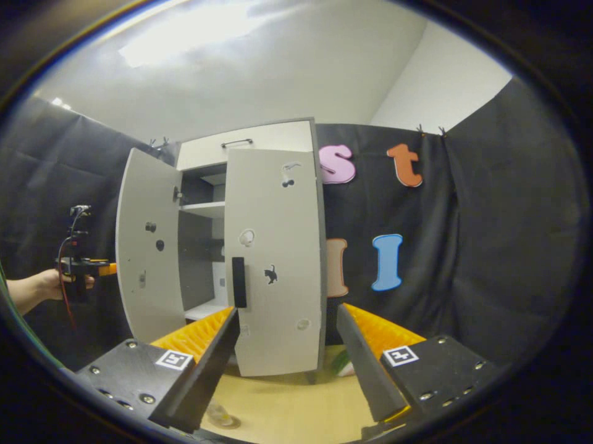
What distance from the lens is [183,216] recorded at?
64.5 cm

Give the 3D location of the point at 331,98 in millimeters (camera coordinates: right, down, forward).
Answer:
(465, -1759, 2018)

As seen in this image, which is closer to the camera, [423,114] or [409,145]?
[409,145]

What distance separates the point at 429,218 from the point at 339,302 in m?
0.692

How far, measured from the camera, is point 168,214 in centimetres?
55.5

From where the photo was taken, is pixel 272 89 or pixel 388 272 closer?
pixel 388 272

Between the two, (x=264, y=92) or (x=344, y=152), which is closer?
(x=344, y=152)

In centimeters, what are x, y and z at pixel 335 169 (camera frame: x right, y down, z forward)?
(19.9, -30.1, 94.9)

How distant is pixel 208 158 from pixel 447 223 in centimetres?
120.7

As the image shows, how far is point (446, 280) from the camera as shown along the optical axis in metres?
0.827

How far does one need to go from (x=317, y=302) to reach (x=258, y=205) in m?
0.356

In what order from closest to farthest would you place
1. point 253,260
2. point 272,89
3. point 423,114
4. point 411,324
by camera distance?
point 253,260 → point 411,324 → point 423,114 → point 272,89

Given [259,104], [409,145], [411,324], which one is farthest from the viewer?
[259,104]

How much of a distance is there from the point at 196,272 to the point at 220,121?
2419 mm

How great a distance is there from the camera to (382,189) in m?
0.932

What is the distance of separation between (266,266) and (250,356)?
1.218 feet

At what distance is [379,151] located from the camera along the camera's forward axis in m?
0.967

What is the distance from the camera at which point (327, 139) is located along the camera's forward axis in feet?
3.283

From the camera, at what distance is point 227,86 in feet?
5.328

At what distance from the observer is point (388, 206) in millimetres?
920

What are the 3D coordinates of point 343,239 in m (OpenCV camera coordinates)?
(0.226, 0.094, 0.918)

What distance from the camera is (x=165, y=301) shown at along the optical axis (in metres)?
0.483

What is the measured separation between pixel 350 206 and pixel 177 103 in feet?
7.913
